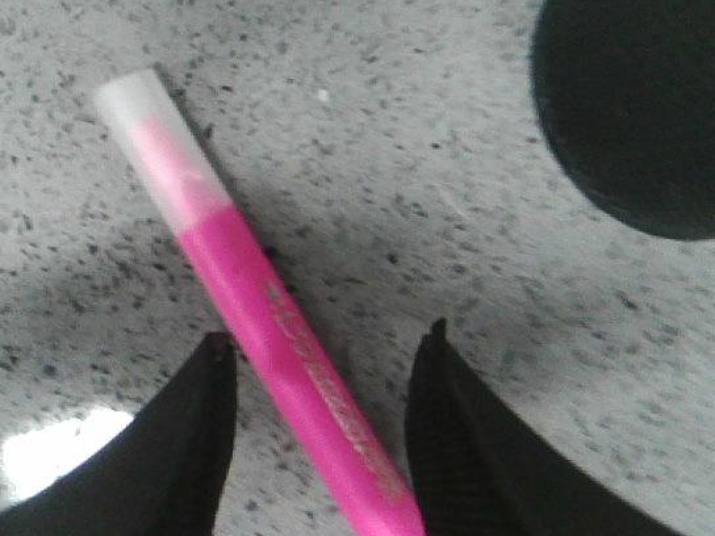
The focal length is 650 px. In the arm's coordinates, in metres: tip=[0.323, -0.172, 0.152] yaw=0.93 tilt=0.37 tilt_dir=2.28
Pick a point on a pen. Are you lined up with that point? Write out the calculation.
Pen: at (260, 329)
Where the gripper would land: (311, 346)
Error right in the picture ≈ -0.011 m
Error up in the picture ≈ 0.004 m
Picture right, in the arm's axes = (cos(yaw), sin(yaw)) = (cos(0.93), sin(0.93)) = (0.598, 0.802)
Picture up, in the arm's axes = (-sin(yaw), cos(yaw)) = (-0.802, 0.598)
Move = error right × picture right + error up × picture up = -0.011 × (0.598, 0.802) + 0.004 × (-0.802, 0.598) = (-0.010, -0.006) m
New position = tip + move = (0.323, -0.172) + (-0.010, -0.006) = (0.313, -0.178) m
Distance to move = √((-0.010)² + (-0.006)²) = 0.012 m
Lined up (within 0.02 m)? 0.012 < 0.02, so yes
